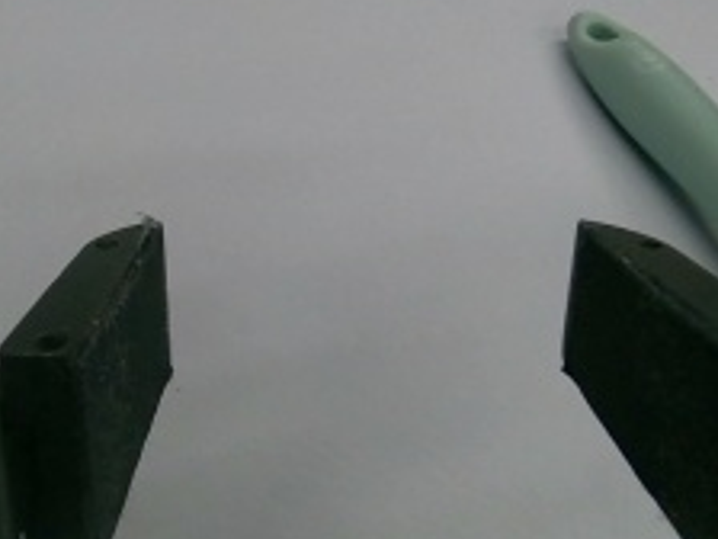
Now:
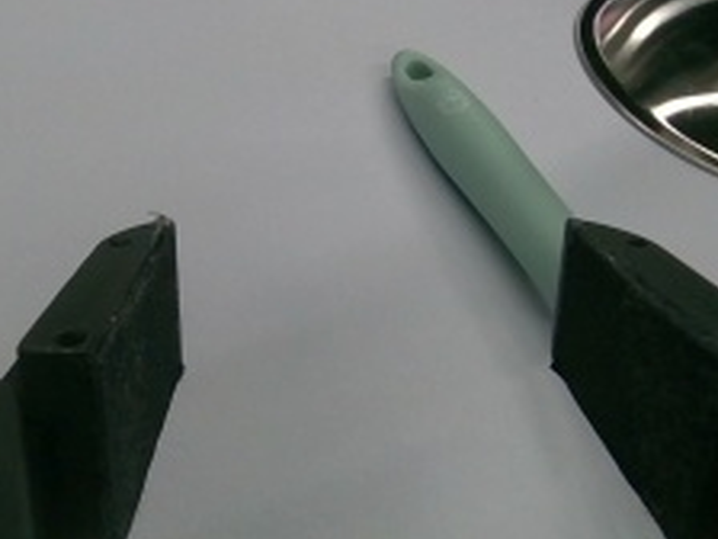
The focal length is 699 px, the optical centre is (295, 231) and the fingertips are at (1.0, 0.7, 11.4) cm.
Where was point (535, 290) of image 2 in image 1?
out of view
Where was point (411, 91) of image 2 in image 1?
[593, 52]
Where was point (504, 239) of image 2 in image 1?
[700, 206]
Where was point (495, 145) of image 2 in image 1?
[693, 108]
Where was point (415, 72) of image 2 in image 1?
[597, 33]
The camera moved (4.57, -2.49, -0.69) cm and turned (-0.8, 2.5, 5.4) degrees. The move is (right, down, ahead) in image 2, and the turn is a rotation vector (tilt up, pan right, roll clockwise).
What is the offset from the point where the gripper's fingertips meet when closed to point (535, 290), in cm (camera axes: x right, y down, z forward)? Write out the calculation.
Same point in image 1: out of view, so can't triangulate
Depth by eye ~ 22.4 cm
Right of the camera = (x - centre x) * depth / focal length = (535 - 295) * 22.4 / 699 = 7.7 cm
Down from the camera = (y - centre y) * depth / focal length = (290 - 231) * 22.4 / 699 = 1.9 cm
Offset = (right, down, depth) - fingertips = (7.7, 1.9, 22.4) - (1.0, 0.7, 11.4) = (6.7, 1.2, 11.0) cm
Would closing now pinch that exact spot? no
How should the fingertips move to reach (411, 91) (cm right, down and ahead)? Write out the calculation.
Same point in image 1: (593, 52)
Lens distortion: small
With the camera's turn undone = (593, 52) rotated by (0.8, -2.5, -5.4) degrees = (540, 19)
Shift in x = 540 - 411 = 129 px
Pixels from centre = 540 - 295 = 245 px
Depth = (focal length * move right - pixels from centre * move ahead) / shift = (699 * 4.57 - 245 * (-0.69)) / 129 = (3194.43 - (-169.05)) / 129 = 3363.48 / 129 = 26.1 cm
Right of the camera = (x - centre x) * depth / focal length = (411 - 295) * 26.1 / 699 = 4.3 cm
Down from the camera = (y - centre y) * depth / focal length = (91 - 231) * 26.1 / 699 = -5.2 cm
Offset = (right, down, depth) - fingertips = (4.3, -5.2, 26.1) - (1.0, 0.7, 11.4) = (3.3, -5.9, 14.7) cm
Would closing now pinch that exact spot? no
